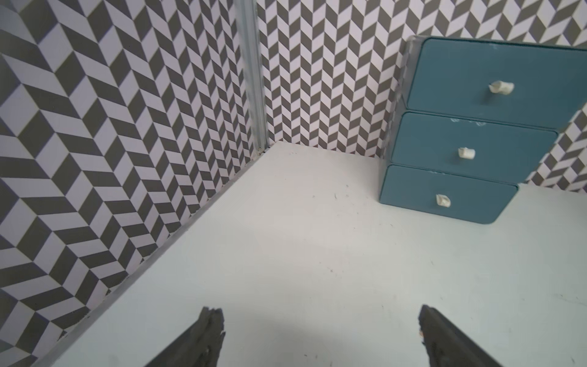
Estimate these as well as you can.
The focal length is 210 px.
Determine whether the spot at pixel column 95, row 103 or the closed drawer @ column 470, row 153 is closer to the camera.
Closer: the spot at pixel column 95, row 103
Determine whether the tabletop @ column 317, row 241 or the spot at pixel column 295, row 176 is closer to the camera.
Closer: the tabletop @ column 317, row 241
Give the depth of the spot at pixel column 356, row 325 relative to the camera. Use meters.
Roughly 0.221m.
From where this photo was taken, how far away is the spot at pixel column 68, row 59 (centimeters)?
Around 20.7cm.
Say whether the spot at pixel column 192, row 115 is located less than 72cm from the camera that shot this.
yes
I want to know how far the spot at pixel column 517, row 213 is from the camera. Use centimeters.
Close to 36.9cm.
